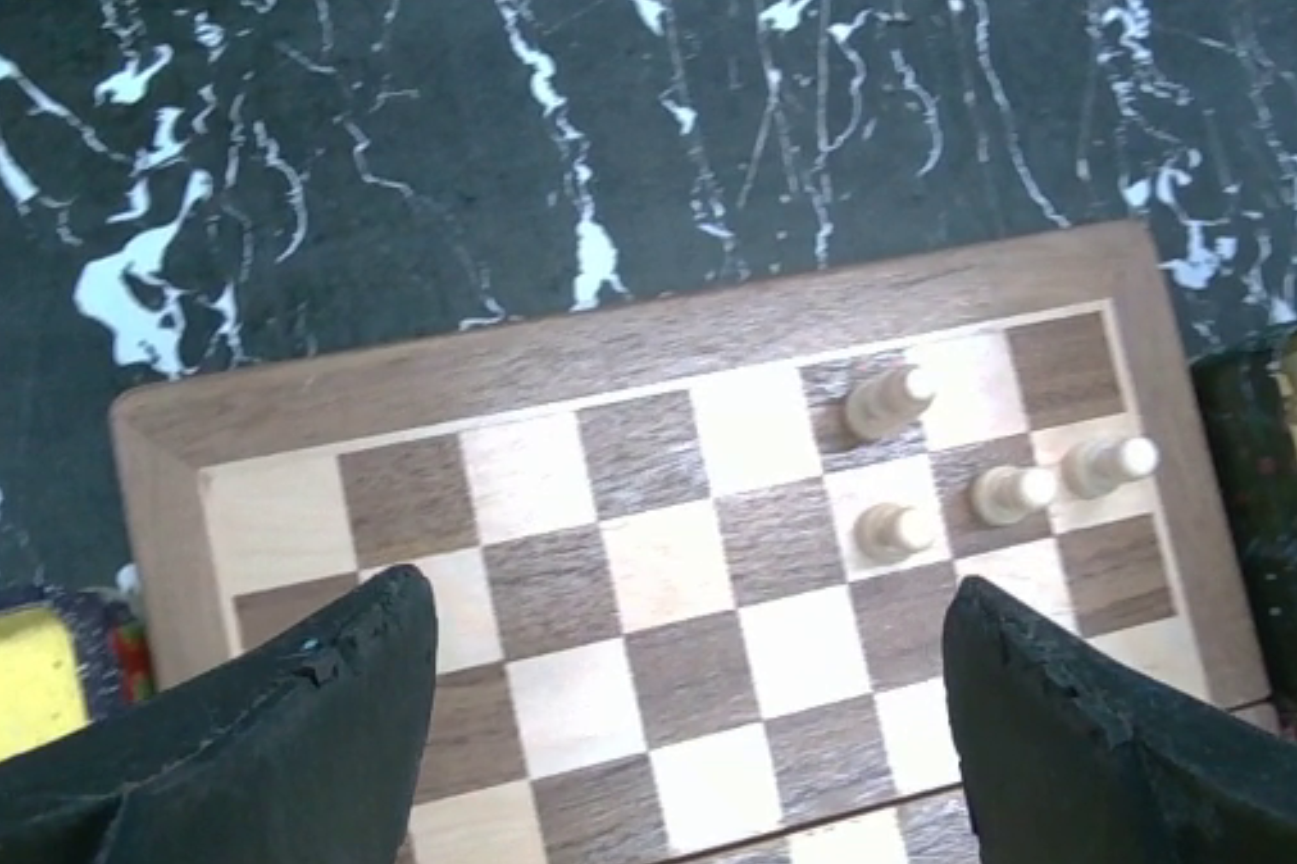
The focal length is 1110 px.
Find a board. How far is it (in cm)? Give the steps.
Pixel: (606, 465)
Edge pixels: (645, 303), (740, 846)
Apparent size = √((740 − 645)² + (846 − 303)²) = 551 px
Actual size ≈ 14.3 cm
Depth = focal length × actual size ÷ apparent size = 1110 × 14.3 ÷ 551 = 28.8 cm
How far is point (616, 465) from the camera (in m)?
0.29
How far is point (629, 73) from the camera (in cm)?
32.8
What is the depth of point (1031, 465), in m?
0.31
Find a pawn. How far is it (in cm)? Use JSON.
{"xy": [1013, 490], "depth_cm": 28.9}
